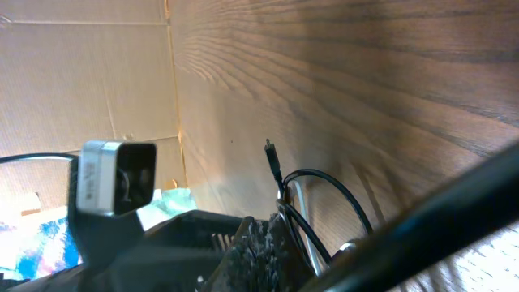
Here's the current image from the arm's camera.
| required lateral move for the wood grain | right |
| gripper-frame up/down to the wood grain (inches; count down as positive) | -1.6 |
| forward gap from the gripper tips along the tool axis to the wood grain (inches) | 2.9 |
